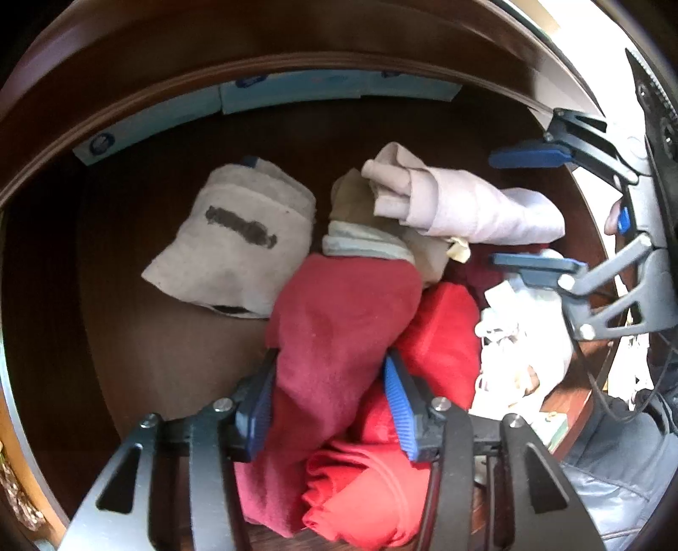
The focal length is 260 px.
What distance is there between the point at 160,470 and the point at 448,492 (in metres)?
0.07

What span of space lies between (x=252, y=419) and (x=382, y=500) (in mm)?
59

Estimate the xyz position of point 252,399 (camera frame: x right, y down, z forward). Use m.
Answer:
(-0.026, 0.037, 0.078)

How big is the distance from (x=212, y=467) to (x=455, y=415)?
0.231ft

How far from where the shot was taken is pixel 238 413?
7.0cm

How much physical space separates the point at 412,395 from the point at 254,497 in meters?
0.08

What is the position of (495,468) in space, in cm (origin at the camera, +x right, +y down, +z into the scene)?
(5.1, 5.5, 5.3)

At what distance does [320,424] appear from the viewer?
89 millimetres

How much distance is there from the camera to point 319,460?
89 mm

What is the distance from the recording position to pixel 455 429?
61 millimetres

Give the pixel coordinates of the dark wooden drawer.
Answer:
[254,64]

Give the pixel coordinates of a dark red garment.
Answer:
(339, 322)

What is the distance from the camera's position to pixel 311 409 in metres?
0.09

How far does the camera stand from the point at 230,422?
70 mm

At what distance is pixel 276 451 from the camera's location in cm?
8.5

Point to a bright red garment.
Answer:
[441, 339]

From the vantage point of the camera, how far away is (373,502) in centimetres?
7.2
